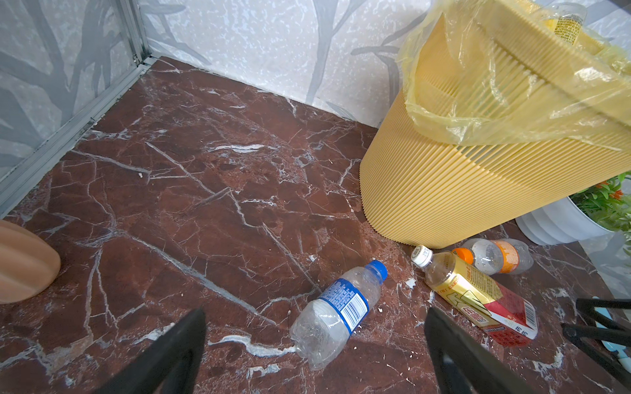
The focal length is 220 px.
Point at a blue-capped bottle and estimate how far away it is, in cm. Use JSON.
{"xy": [323, 327], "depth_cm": 24.3}
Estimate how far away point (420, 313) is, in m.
0.346
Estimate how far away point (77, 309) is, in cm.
23.2
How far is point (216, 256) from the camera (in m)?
0.300
